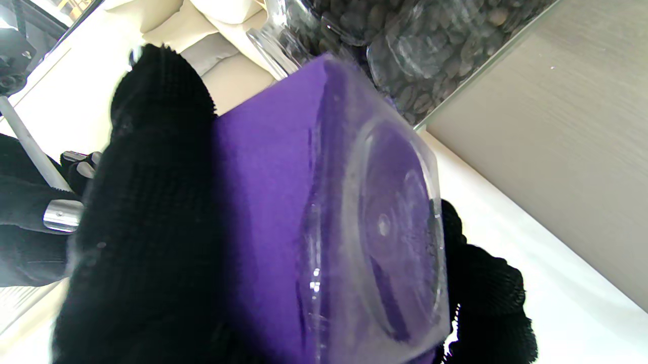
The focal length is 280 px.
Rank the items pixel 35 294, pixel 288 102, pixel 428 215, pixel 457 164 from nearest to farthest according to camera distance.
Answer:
pixel 288 102
pixel 428 215
pixel 457 164
pixel 35 294

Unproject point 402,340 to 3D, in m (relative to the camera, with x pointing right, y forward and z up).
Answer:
(0.022, 0.071, -0.038)

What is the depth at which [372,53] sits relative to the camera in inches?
4.31

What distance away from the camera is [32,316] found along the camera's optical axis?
53.3 cm

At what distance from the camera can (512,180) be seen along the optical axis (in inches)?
13.35

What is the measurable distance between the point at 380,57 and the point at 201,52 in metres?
0.789

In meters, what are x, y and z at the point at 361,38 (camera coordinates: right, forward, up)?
(0.017, 0.108, 0.061)

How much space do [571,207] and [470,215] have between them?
0.118m

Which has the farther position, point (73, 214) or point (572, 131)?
point (572, 131)

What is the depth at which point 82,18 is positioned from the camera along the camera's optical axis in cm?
82.2

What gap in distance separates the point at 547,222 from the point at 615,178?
152mm

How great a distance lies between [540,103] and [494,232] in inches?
8.16

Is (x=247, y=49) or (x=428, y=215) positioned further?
(x=247, y=49)

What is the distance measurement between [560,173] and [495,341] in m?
0.244

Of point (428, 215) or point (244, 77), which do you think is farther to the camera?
point (244, 77)

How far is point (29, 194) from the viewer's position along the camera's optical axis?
11.8 centimetres

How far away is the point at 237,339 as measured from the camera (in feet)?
0.181

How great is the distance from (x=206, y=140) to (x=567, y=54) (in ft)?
0.732

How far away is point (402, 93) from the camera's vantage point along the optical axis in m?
0.120

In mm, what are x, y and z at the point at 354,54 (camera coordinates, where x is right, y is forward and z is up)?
(15, 110, 56)

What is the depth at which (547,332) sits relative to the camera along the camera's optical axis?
0.328 m

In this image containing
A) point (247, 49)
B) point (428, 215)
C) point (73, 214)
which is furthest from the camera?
point (247, 49)

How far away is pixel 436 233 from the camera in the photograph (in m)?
0.095
